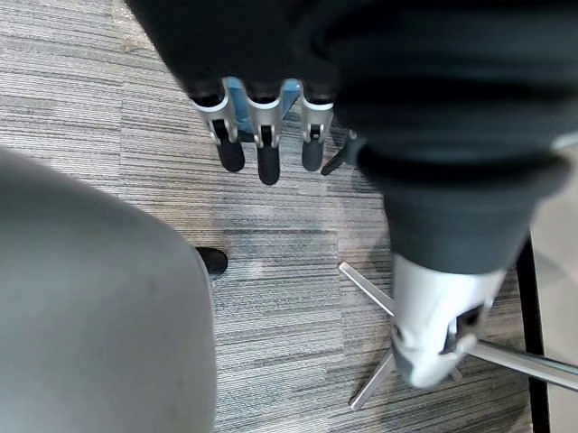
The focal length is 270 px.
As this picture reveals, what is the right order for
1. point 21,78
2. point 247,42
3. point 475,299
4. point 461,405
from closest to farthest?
1. point 247,42
2. point 475,299
3. point 21,78
4. point 461,405

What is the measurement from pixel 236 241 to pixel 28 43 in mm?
533

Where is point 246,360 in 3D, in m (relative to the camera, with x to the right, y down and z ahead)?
(-0.108, 0.281, 0.562)

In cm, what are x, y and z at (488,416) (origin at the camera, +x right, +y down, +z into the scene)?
(52.4, 53.1, 75.0)

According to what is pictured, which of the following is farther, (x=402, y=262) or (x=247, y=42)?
(x=402, y=262)

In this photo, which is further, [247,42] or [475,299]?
[475,299]

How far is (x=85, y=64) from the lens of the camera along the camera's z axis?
52.1 centimetres

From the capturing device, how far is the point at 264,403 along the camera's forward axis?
565mm

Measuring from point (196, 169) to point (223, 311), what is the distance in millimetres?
302

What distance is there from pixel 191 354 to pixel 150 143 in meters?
0.532

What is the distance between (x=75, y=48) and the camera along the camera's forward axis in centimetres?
51.8

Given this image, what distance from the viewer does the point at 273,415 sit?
1.869 ft

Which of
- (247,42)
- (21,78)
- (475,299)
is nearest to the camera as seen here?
(247,42)

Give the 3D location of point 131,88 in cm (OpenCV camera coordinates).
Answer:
(-33.5, -27.2, 54.4)

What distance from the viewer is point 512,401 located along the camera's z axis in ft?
2.570

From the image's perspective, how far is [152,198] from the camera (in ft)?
1.753

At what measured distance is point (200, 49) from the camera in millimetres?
62

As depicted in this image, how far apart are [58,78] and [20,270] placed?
63.3cm

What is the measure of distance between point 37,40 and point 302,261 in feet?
2.220

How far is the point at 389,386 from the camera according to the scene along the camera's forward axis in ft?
2.192

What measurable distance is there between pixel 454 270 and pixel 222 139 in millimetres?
128

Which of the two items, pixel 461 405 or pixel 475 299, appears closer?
pixel 475 299

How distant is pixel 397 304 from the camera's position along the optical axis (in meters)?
0.097
